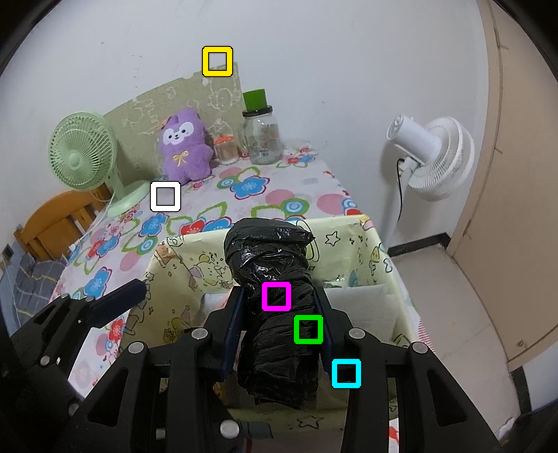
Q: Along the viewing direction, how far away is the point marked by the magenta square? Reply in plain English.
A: Roughly 0.102m from the viewpoint.
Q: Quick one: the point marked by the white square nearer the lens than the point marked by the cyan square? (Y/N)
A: N
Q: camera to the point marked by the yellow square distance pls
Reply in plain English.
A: I'd say 0.417m.
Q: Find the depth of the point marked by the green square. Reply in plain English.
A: It's roughly 0.088m from the lens.
